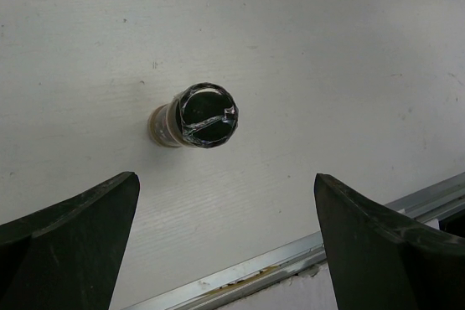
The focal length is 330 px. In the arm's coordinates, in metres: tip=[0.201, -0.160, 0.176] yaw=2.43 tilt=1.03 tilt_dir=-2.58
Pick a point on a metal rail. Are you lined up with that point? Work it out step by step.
Metal rail: pixel (251, 270)
Spot straight below the gripper: (152, 174)
Offset right in the picture ~ 0.101 m
Offset up in the picture ~ -0.098 m
Picture right, in the arm's axes = (cos(yaw), sin(yaw)) = (cos(2.43), sin(2.43)) = (-0.757, 0.653)
Picture up, in the arm's axes = (-sin(yaw), cos(yaw)) = (-0.653, -0.757)
Move = offset right * picture right + offset up * picture up = 0.101 * (-0.757, 0.653) + (-0.098) * (-0.653, -0.757) = (-0.012, 0.140) m
New position = tip + move = (0.201, -0.160) + (-0.012, 0.140) = (0.189, -0.020) m
Distance to move = sqrt((-0.012)**2 + 0.140**2) = 0.141 m
Lined up (within 0.02 m)? 0.141 >= 0.02, so no
